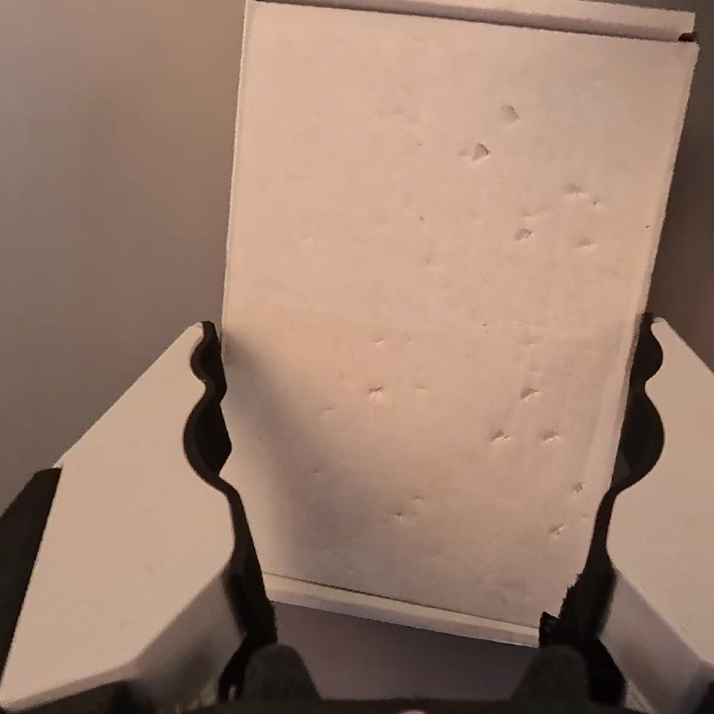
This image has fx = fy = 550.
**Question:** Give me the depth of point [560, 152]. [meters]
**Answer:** 0.12 m.

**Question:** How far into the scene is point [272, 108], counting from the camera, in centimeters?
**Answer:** I'd estimate 14 cm.

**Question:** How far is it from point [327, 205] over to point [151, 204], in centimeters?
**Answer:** I'd say 9 cm.

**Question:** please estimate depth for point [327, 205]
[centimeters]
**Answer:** The camera is 14 cm from point [327, 205].

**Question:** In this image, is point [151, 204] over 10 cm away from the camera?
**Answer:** Yes

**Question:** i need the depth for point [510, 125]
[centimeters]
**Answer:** 12 cm, roughly.

